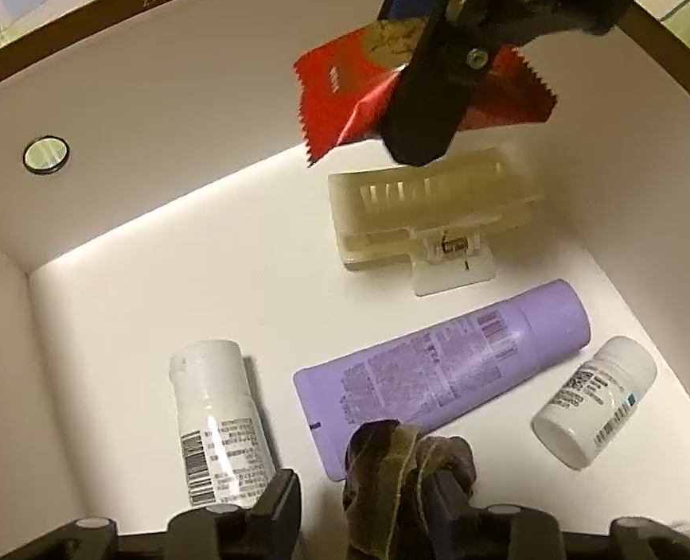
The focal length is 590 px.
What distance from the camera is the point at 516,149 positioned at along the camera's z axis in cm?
26.9

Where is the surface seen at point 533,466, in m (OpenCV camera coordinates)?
(0.070, 0.069, 0.205)

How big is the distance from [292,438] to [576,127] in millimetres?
164

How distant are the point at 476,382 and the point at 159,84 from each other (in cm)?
16.6

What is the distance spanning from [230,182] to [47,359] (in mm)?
118

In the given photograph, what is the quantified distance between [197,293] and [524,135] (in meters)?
0.161

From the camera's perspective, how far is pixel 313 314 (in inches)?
9.52

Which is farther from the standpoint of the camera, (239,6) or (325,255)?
(325,255)

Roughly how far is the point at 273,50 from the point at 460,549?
202mm

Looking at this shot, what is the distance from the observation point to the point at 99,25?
0.184 meters

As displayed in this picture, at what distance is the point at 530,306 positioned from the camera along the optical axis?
20.9 cm

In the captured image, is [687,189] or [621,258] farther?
[621,258]

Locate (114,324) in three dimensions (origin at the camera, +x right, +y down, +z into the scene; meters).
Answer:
(-0.101, 0.018, 0.246)

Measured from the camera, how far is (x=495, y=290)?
24.0 cm

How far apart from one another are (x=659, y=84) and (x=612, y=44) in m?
0.023

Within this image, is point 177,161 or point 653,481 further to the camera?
point 177,161

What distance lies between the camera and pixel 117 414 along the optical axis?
227 mm

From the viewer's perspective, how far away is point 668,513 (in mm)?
191

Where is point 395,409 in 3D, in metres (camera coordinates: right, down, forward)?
(0.018, 0.046, 0.209)

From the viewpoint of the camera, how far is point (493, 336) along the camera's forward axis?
207mm

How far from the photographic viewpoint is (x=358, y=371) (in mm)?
218
